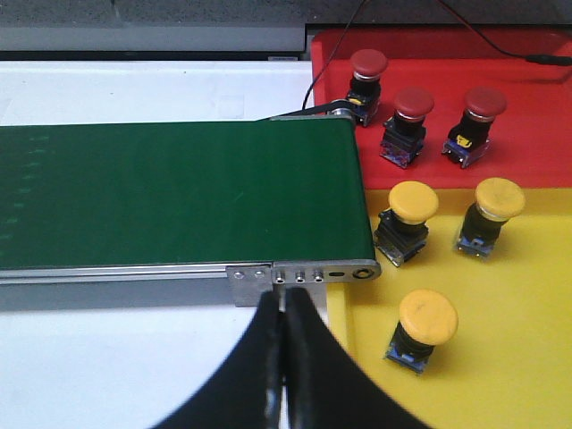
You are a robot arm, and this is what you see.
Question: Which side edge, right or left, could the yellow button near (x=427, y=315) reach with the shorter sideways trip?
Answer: right

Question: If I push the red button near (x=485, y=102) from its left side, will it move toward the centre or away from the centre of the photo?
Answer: away from the centre

